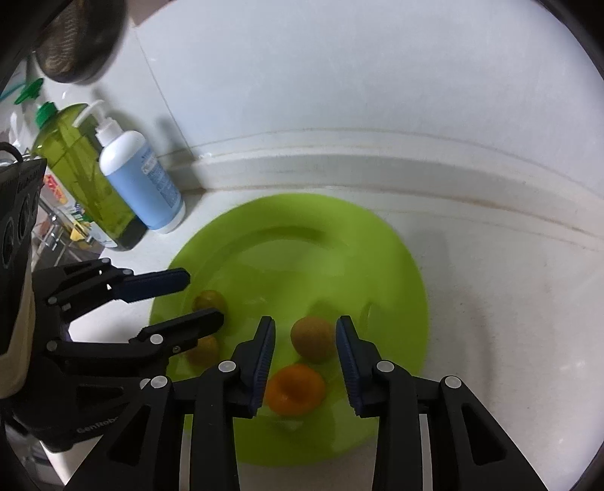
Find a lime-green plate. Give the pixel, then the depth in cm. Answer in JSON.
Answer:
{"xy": [302, 241], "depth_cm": 20.0}

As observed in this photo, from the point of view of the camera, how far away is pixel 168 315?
0.172 meters

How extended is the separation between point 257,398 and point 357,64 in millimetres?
224

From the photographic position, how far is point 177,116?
0.202 metres

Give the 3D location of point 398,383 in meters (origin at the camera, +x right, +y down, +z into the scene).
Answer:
(0.032, 0.042, 0.066)

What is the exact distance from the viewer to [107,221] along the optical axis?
0.689 feet

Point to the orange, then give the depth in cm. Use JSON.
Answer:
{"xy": [295, 389], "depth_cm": 11.4}

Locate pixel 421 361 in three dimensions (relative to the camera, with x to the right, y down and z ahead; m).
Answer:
(0.070, 0.061, 0.118)

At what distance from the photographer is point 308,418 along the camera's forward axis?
0.119 m

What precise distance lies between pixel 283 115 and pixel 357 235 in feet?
0.447

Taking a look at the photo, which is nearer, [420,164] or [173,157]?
[420,164]

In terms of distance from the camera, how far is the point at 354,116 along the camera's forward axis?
0.589 feet

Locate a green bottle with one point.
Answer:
(87, 170)

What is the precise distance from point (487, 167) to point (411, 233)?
111 millimetres

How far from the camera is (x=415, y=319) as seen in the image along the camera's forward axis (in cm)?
13.4

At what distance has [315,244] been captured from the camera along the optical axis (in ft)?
0.643

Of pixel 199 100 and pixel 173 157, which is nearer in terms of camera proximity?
pixel 199 100

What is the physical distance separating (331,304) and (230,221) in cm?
12.3

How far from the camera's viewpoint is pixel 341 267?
0.180m

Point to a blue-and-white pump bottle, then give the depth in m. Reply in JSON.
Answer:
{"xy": [141, 181], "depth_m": 0.188}

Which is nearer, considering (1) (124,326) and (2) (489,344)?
(2) (489,344)
